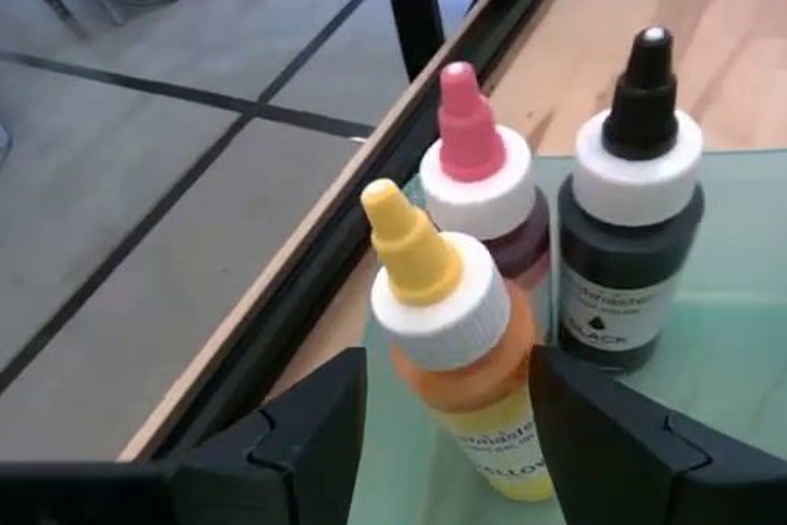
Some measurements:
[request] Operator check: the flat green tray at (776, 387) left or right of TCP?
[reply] right
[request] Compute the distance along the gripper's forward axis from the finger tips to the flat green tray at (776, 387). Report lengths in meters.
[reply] 0.042 m
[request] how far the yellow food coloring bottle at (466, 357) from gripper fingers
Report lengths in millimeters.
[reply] 10 mm
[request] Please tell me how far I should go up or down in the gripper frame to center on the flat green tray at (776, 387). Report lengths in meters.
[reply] 0.030 m down
